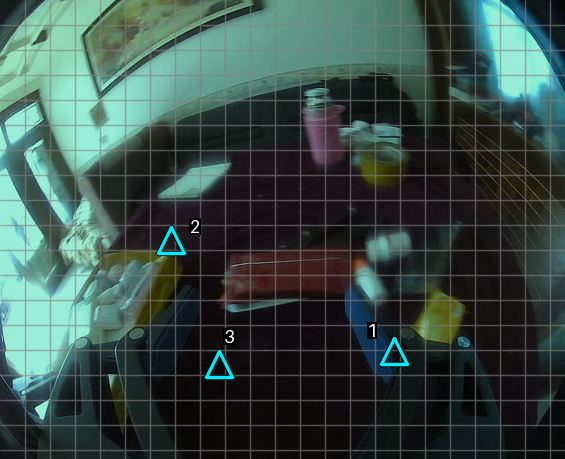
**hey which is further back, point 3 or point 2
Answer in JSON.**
{"result": "point 2"}

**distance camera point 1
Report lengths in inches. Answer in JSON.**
{"result_in": 2.4}

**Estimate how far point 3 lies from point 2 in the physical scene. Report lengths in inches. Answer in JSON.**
{"result_in": 11.5}

